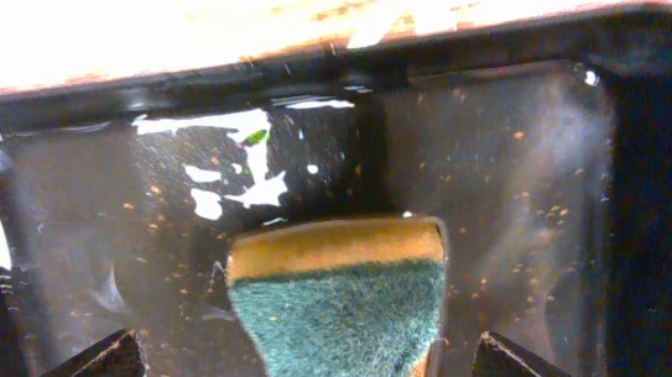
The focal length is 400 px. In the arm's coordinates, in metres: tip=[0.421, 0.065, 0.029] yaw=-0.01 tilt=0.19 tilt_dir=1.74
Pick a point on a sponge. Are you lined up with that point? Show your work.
Sponge: at (339, 319)
Spot straight below the gripper: (306, 334)
Offset right in the image ~ 0.008 m
Offset up in the image ~ 0.005 m
Image right, in the arm's axes = (cos(yaw), sin(yaw)) = (cos(-0.01), sin(-0.01)) = (1.000, -0.010)
Image up, in the arm's axes = (-sin(yaw), cos(yaw)) = (0.010, 1.000)
Move = offset right * image right + offset up * image up = 0.008 * (1.000, -0.010) + 0.005 * (0.010, 1.000) = (0.008, 0.005) m
Target = tip + move = (0.421, 0.065) + (0.008, 0.005) = (0.429, 0.070) m
Length of the move = sqrt(0.008**2 + 0.005**2) = 0.009 m
Lined up (within 0.02 m)? 0.009 < 0.02, so yes
